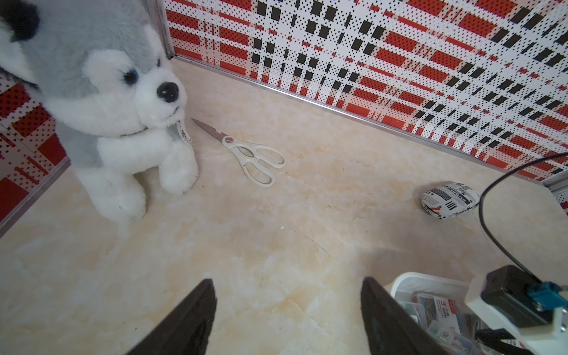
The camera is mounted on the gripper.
Compute the x-y correction (tool frame, no approach) needed to point the gripper at the plush dog. [cm] Number only. Use signs: + is right and down.
[-14.2, -9.8]
The scissors: left or right of the hand?
left
how much further forward from the gripper tips to the plush dog
[cm] Number only.
9.7
In the direction the gripper is pointing, how far off is the scissors? [cm] Number only.
29.1
